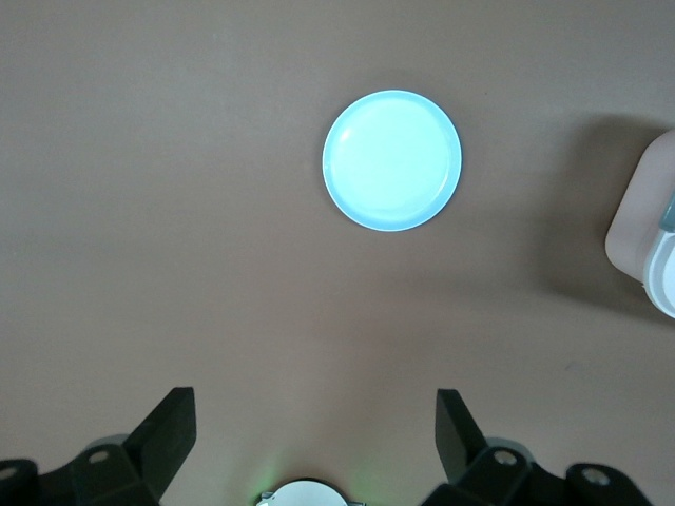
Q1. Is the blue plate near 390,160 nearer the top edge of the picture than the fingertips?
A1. Yes.

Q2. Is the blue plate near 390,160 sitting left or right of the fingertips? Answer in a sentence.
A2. To grasp the blue plate near 390,160, the jaws have to slide right.

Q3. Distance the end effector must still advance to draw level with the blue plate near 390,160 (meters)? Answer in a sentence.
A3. In the pointing direction, the distance still to close between the jaws and the blue plate near 390,160 is 0.412 meters.

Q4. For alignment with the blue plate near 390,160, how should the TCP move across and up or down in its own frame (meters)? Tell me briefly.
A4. Move the gripper 0.078 meters right and 0.160 meters up.

